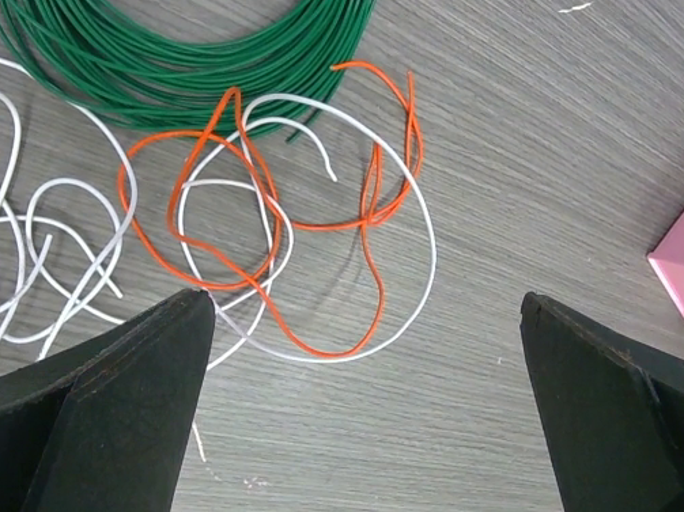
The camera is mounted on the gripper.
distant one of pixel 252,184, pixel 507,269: Pixel 507,269
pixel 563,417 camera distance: 11.5 centimetres
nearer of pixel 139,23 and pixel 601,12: Pixel 139,23
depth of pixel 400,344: 27.8 centimetres
